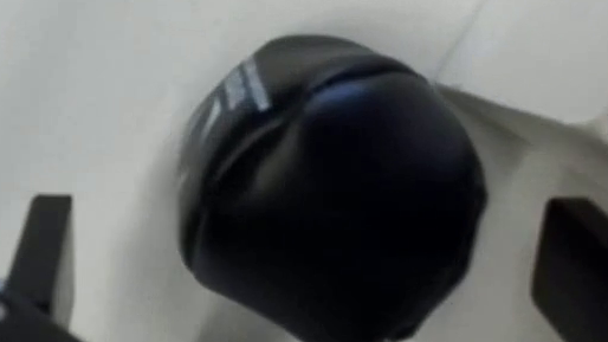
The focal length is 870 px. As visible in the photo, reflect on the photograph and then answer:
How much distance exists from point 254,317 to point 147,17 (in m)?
0.07

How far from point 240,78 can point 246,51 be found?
0.02 meters

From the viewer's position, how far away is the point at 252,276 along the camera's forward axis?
0.516 feet

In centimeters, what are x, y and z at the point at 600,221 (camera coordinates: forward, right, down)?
(15.7, 4.8, 0.8)

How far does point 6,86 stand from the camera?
18.0 centimetres

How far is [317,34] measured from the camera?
196 mm

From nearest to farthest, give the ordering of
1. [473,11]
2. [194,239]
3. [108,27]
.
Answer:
[194,239] < [108,27] < [473,11]

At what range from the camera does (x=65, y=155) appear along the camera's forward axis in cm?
18.7

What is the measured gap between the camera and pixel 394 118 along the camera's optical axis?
0.16m

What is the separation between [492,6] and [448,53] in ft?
0.05

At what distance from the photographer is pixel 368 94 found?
15.8 cm

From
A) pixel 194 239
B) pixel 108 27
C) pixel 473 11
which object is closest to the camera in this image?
pixel 194 239

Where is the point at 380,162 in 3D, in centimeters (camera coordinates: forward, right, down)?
(15.7, 1.3, -0.2)

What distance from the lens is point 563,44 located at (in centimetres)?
17.1

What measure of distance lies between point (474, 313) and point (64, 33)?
0.388 feet

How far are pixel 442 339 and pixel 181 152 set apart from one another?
0.263 feet

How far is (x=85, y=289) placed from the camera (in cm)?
19.5

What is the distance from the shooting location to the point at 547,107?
16.3 cm

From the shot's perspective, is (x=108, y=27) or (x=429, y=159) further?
(x=108, y=27)

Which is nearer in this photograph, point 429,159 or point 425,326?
point 429,159

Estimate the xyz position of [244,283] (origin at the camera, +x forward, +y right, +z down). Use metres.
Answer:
(0.159, -0.011, 0.020)

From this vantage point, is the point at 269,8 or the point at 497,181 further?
the point at 497,181
